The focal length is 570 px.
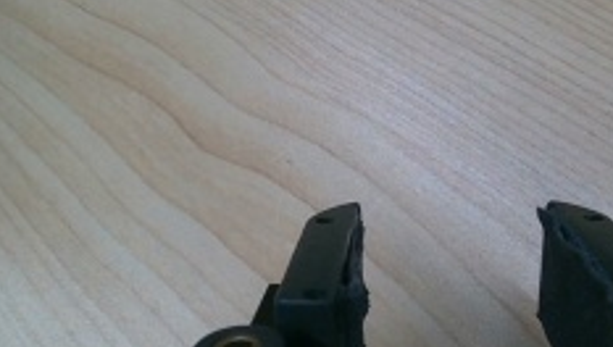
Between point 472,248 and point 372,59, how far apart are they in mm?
60

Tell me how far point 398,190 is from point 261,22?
6.9 centimetres

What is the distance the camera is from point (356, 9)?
0.164 metres

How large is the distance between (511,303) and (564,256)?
1.46 inches

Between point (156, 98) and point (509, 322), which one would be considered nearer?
point (509, 322)

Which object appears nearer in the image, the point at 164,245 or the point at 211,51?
the point at 164,245

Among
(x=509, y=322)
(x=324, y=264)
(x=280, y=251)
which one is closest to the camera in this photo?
(x=324, y=264)

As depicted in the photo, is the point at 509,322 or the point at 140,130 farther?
the point at 140,130

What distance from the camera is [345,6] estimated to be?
165mm

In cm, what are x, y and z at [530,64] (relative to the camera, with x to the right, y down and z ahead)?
(5.7, -2.8, 14.1)

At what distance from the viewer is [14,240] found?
153 millimetres

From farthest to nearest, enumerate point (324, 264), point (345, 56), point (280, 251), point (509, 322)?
point (345, 56), point (280, 251), point (509, 322), point (324, 264)

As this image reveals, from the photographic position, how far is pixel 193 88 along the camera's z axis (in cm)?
16.3

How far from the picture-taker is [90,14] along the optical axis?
0.189m

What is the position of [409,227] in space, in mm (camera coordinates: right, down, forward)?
(23, 12, 127)

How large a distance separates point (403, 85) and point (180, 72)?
0.063m

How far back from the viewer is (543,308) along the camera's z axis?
0.349 feet

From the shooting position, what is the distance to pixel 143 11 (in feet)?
0.602

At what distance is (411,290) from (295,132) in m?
0.051

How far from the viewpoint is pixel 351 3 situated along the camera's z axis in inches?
6.50

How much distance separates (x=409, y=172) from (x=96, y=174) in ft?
0.263

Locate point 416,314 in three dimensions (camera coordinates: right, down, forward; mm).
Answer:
(23, 30, 117)

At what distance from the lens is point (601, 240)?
75 millimetres
